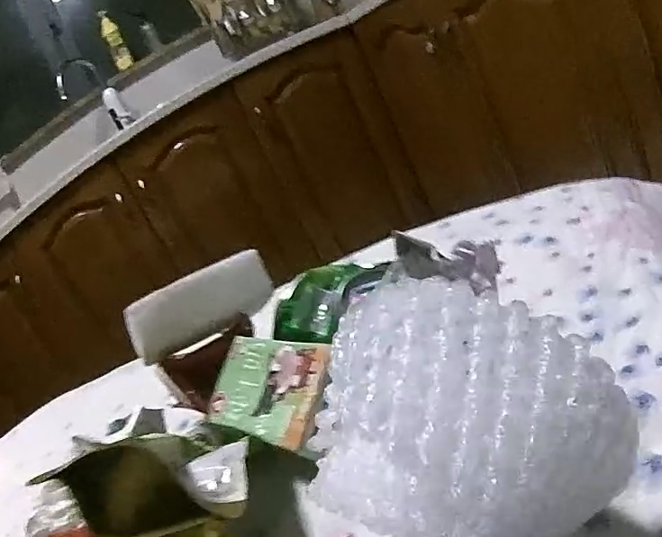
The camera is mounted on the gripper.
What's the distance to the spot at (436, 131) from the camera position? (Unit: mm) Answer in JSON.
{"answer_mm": 1351}

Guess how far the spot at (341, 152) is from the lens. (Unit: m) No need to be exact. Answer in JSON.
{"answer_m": 1.55}

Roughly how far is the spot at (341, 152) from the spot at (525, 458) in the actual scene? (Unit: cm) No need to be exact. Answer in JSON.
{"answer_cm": 150}

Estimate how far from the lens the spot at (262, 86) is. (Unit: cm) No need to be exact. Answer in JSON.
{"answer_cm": 146}

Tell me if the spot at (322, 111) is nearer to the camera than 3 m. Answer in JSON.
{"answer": true}

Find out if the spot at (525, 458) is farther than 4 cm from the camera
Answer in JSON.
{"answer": true}

